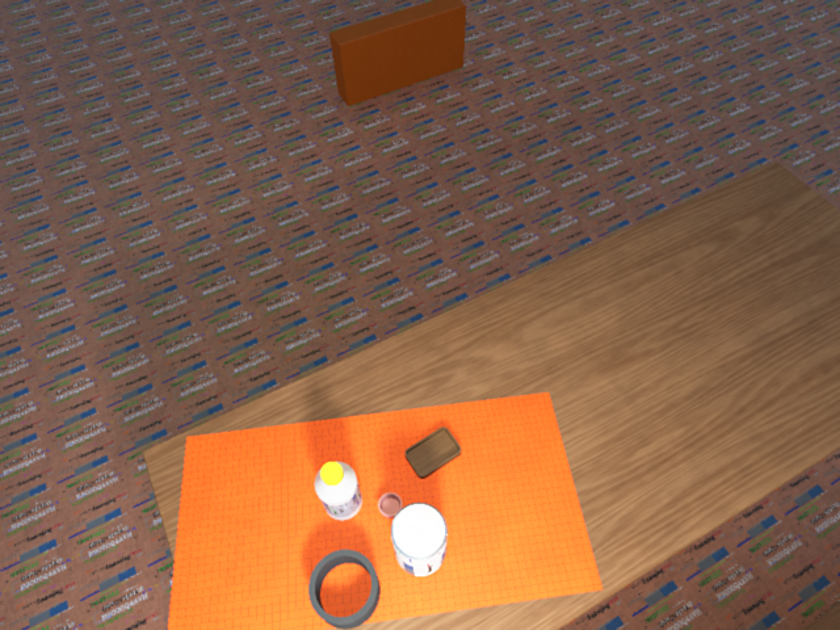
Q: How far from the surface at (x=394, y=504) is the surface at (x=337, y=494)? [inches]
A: 5 in
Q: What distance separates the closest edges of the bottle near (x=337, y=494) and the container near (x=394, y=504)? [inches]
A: 1 in
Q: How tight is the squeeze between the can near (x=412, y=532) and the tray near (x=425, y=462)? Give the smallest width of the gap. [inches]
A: 3 in
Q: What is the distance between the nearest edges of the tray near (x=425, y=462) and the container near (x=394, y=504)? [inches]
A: 2 in
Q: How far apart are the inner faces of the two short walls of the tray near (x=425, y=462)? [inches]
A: 3 in
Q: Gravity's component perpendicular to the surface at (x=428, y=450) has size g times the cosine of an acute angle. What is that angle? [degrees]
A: 1 degree
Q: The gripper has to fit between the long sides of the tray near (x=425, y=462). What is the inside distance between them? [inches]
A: 2 in
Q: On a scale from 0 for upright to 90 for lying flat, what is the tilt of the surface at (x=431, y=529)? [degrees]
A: 90 degrees
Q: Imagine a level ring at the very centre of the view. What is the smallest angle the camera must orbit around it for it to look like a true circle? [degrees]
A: 34 degrees
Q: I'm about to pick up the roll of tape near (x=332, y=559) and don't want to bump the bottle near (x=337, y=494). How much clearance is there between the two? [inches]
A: 2 in
